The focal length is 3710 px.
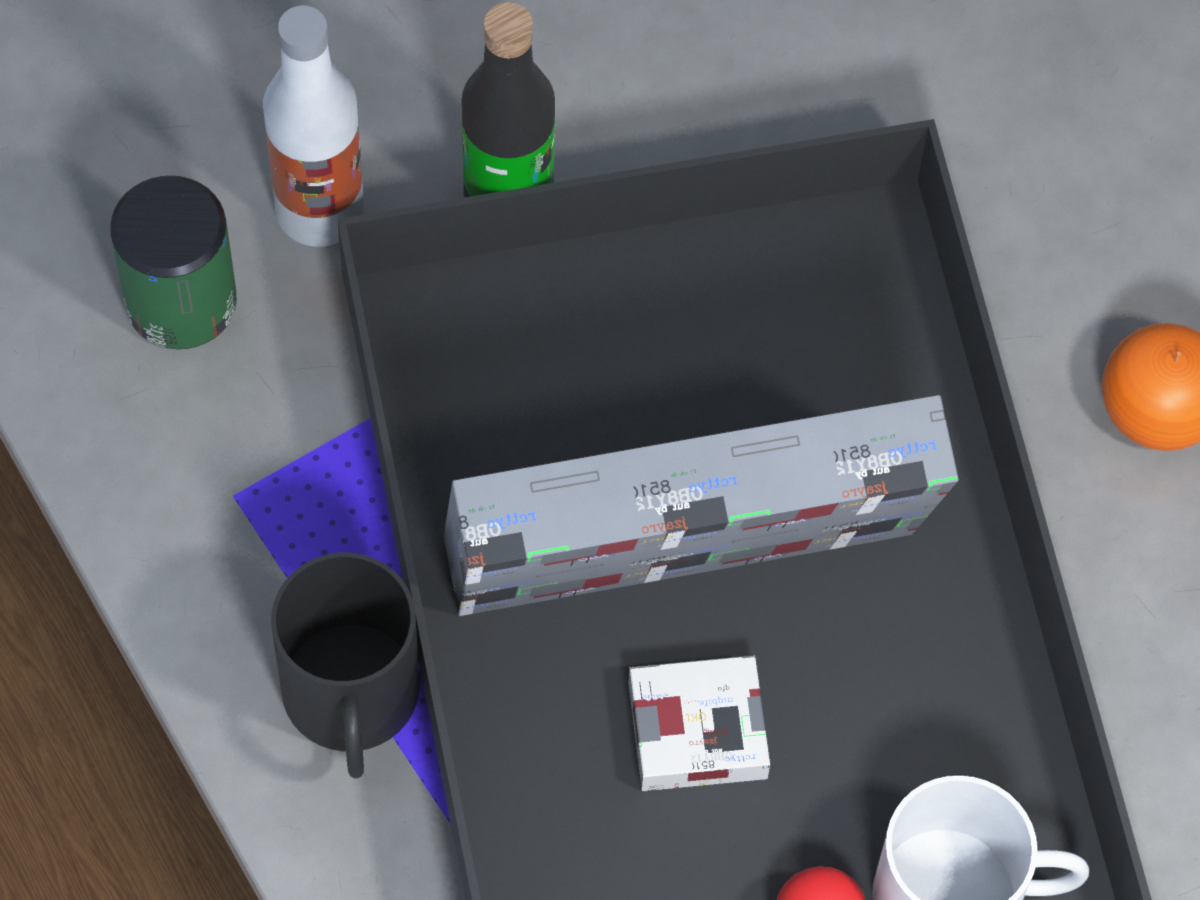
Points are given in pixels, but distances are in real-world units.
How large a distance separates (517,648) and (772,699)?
16.5cm

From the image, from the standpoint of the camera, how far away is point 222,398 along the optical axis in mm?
2438

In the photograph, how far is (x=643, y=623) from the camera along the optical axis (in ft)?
7.785

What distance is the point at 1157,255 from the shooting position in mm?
2499

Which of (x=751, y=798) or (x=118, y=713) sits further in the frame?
(x=118, y=713)

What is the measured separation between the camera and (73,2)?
2564 mm

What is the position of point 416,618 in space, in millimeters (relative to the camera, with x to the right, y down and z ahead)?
(-113, 104, 2293)

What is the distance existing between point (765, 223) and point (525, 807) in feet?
1.464

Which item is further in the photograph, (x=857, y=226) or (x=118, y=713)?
(x=118, y=713)

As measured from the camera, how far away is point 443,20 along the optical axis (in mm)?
2565

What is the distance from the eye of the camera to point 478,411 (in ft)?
7.987

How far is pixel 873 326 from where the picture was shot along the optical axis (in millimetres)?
2467

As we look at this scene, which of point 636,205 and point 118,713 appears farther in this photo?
point 118,713

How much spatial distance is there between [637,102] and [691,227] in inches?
4.13

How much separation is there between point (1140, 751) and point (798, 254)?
40.9 cm

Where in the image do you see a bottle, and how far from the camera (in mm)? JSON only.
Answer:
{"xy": [507, 110], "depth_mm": 2349}

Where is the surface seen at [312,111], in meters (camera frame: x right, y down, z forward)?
(-0.182, -0.214, 2.344)

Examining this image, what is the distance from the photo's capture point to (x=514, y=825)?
231.3cm

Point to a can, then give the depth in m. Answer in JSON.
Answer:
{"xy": [174, 261], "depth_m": 2.356}
